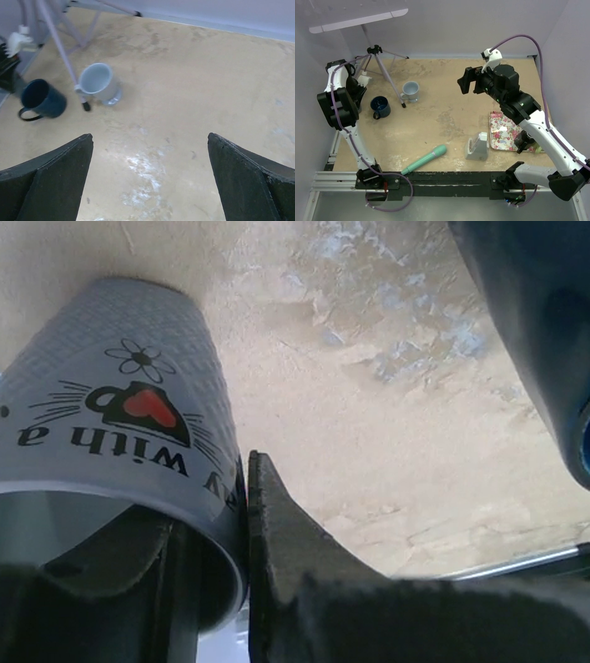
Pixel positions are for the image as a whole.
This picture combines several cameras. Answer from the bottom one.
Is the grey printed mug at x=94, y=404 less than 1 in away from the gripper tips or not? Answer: No
